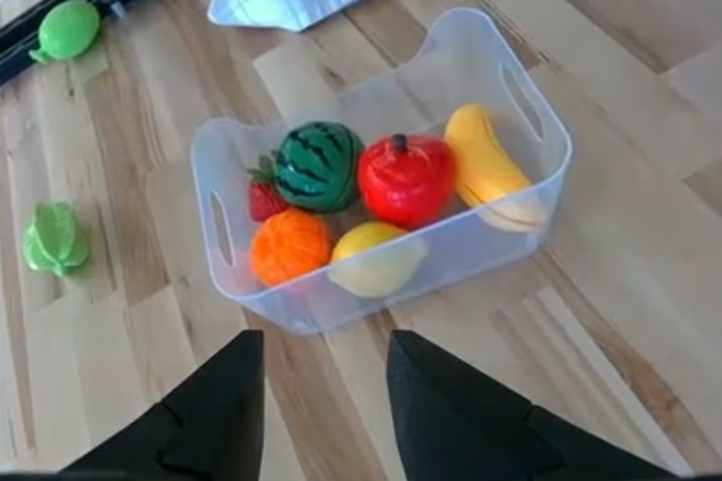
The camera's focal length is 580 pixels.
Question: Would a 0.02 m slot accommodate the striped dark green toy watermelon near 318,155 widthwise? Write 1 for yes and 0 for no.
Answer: 0

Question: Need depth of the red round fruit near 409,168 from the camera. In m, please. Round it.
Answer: I'd say 0.33 m.

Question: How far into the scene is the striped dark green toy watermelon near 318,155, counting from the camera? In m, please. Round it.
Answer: Maybe 0.35 m.

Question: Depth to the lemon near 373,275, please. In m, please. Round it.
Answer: The camera is 0.30 m from the lemon near 373,275.

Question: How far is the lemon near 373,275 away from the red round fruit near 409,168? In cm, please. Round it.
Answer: That's roughly 7 cm.

